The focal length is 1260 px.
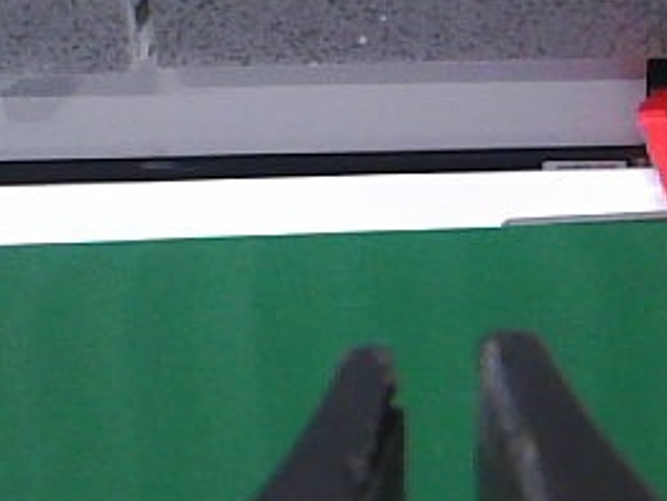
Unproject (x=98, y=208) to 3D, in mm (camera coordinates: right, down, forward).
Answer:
(-102, -19, 560)

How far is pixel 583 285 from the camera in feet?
1.18

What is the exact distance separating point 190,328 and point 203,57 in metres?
0.21

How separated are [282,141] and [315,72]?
4.0 cm

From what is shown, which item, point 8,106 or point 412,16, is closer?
point 412,16

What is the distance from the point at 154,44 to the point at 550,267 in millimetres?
239

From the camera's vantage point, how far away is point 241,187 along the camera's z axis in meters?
0.57

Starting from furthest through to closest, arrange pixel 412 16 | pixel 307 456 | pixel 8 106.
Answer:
pixel 8 106 → pixel 412 16 → pixel 307 456

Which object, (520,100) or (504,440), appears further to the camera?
(520,100)

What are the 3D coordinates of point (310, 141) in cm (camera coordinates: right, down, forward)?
(-1.1, -4.9, 57.1)

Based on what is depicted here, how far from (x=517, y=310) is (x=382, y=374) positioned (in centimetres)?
24.8

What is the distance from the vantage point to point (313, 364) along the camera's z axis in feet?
1.10

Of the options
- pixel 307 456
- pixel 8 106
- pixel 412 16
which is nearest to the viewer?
pixel 307 456

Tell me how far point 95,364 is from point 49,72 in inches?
9.32

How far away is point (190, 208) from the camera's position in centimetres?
55.5

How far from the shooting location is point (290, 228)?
53.5cm

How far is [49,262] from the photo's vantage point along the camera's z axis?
1.274 ft

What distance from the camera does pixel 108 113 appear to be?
568mm

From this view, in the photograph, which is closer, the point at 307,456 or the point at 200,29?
the point at 307,456

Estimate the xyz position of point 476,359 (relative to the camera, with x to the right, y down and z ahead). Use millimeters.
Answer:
(37, 28, 333)

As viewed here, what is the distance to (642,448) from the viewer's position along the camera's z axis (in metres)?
0.30

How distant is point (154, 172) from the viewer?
581mm

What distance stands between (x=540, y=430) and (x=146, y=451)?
0.23 m
